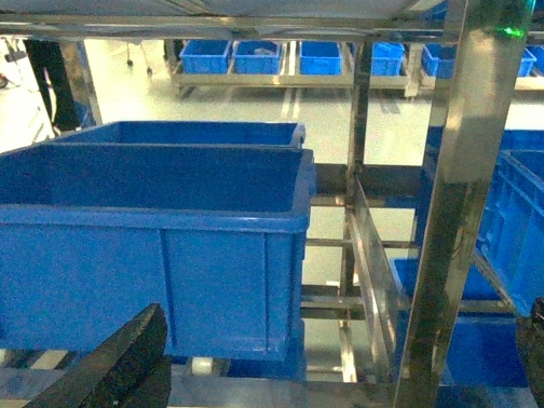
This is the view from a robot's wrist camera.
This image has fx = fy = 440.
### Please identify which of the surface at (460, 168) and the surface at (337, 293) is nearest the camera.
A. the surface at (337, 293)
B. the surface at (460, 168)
B. the surface at (460, 168)

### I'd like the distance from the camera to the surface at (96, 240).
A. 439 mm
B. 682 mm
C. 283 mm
A. 439 mm

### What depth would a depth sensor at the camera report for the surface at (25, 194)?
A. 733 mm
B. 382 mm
A. 733 mm

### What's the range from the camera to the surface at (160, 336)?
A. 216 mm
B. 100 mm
B. 100 mm

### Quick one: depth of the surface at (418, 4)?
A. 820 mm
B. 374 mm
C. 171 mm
B. 374 mm

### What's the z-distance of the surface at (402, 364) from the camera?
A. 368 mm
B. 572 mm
A. 368 mm

